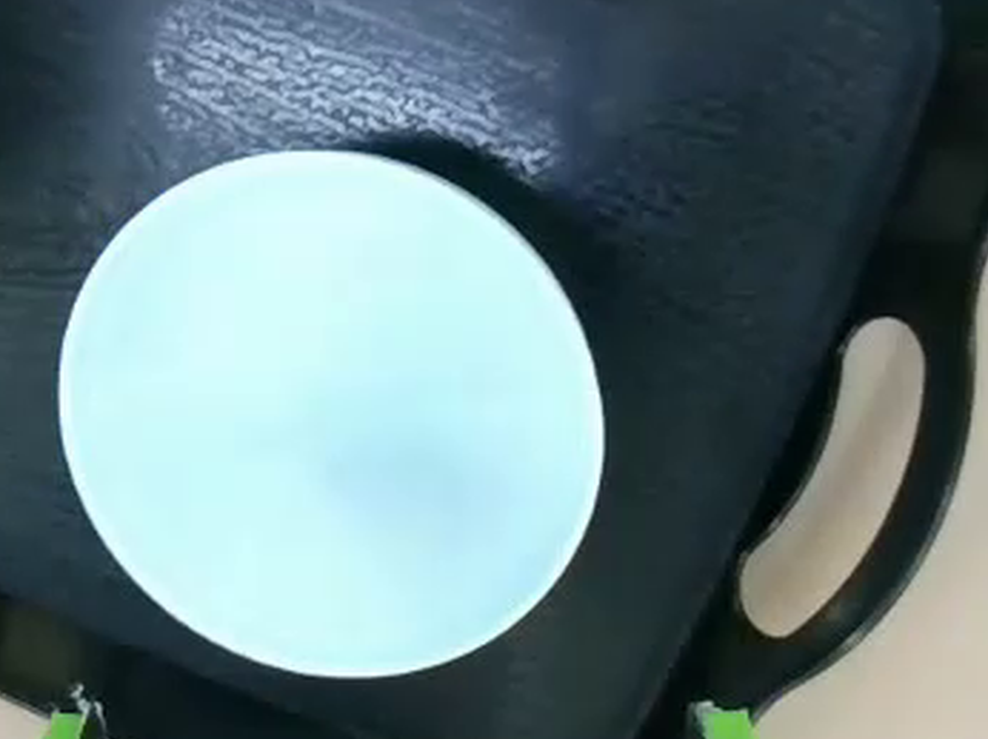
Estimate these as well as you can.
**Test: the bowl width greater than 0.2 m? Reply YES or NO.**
NO

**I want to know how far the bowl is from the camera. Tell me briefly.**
About 0.205 m.

